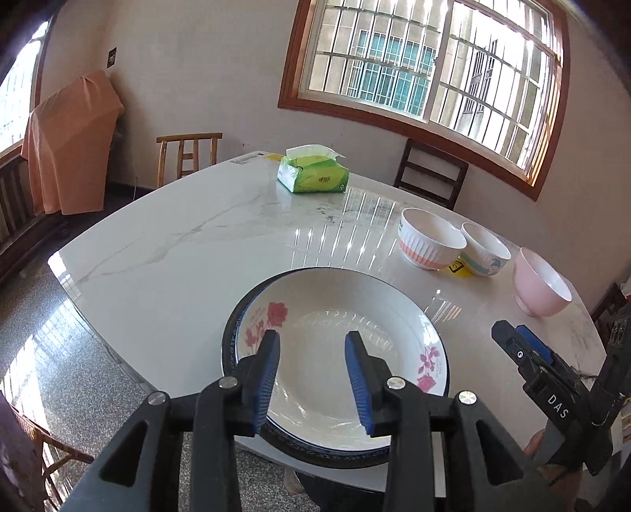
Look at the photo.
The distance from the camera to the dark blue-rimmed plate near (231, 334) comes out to 175 mm.
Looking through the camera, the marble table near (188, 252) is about 294 mm away.
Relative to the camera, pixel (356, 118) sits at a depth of 1023 mm.
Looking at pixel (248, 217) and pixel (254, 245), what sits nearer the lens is pixel (254, 245).
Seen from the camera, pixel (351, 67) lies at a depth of 1015 mm.
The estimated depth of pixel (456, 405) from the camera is 61 mm.
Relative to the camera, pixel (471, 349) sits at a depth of 243 mm.
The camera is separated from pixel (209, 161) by 1310 mm.
